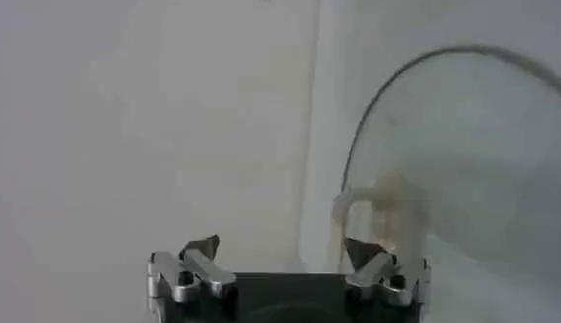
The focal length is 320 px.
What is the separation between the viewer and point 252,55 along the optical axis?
1.682 feet

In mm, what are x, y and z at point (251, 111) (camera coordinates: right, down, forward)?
(-48, -83, 531)

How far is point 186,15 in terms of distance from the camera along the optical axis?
478mm

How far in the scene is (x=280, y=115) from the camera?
1.781 feet

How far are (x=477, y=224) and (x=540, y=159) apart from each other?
0.057m

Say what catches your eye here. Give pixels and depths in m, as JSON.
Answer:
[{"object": "handle", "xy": [378, 209], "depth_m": 0.329}]

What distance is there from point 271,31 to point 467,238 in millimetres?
415

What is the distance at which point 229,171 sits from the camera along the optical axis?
543 millimetres

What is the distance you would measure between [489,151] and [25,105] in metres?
0.566

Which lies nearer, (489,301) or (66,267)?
(489,301)

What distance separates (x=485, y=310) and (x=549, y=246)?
0.062 meters

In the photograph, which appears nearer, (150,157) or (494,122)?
(494,122)

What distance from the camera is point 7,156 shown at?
1.514 feet

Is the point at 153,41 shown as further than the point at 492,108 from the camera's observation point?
Yes

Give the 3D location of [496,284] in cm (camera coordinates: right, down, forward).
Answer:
(12.8, 7.3, 19.6)

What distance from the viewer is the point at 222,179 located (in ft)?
1.780

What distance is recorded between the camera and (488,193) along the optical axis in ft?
0.660

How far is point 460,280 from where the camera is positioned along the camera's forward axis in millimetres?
222
